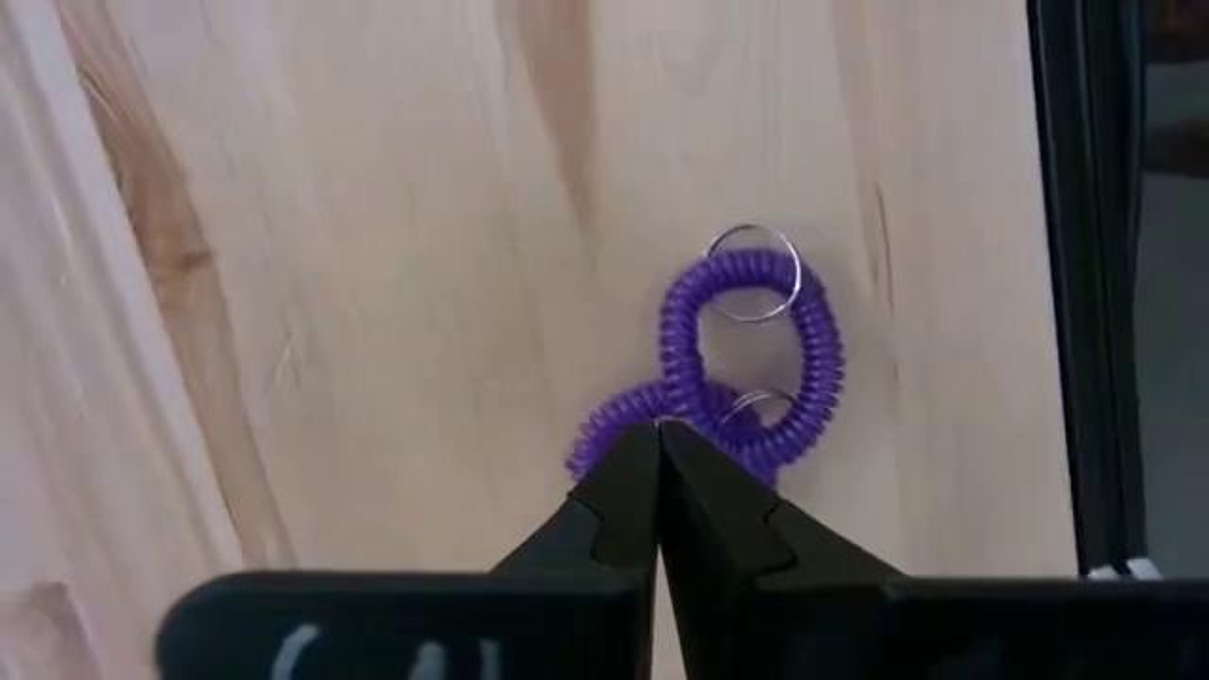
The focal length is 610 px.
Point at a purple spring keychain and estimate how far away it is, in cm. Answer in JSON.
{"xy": [686, 397], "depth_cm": 15.8}
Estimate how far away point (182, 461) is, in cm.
15.7
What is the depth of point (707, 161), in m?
0.16
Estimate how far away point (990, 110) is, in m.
0.16
